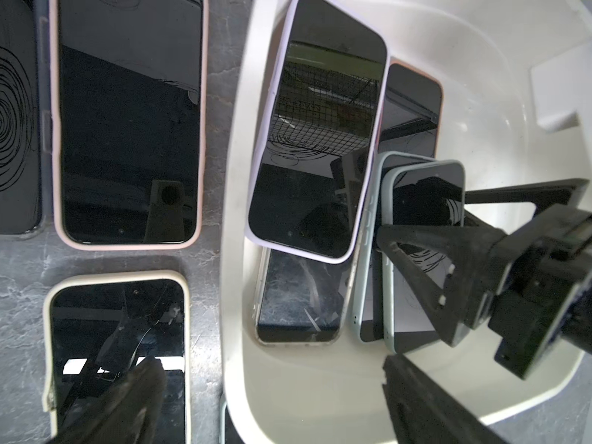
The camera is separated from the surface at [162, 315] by 14.8 cm.
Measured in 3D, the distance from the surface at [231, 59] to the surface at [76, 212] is 12.9 cm.
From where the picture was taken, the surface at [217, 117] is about 16.3 cm away.
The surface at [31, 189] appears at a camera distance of 11.7 cm.
